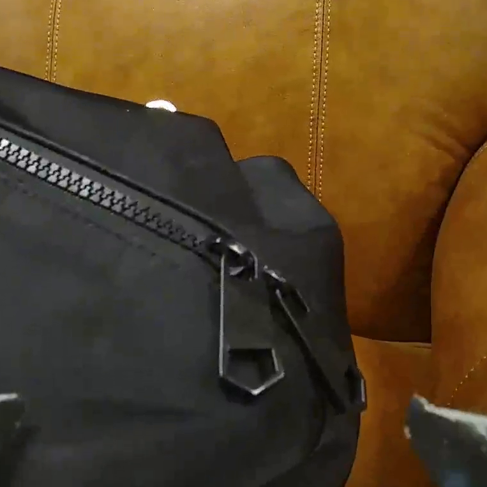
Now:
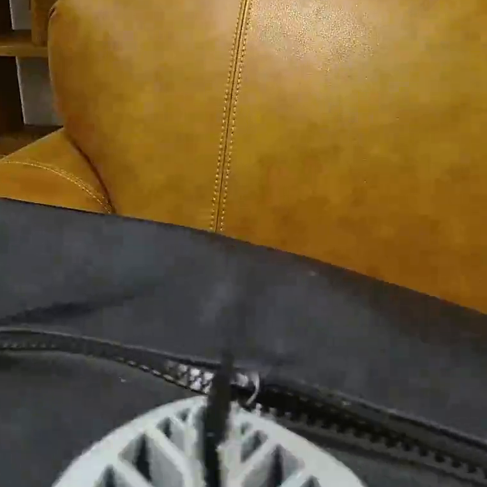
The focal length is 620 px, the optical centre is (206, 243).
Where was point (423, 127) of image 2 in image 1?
[222, 26]
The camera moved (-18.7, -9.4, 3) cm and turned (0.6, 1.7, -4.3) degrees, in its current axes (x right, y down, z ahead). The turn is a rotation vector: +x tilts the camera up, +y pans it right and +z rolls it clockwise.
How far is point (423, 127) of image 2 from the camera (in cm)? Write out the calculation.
In image 1: (222, 26)
Lens distortion: small
Without the rotation = (222, 26) rotated by (-0.6, -1.7, 4.3) degrees = (220, 35)
Disparity in x = 220 - 423 = -203 px
Pixels from centre = 220 - 206 = 14 px
Depth = (focal length · move right - pixels from centre · move ahead) / disparity = (620 · (-18.7) - 14 · 3) / (-203) = (-11594 - 42) / (-203) = -11636 / (-203) = 57.3 cm
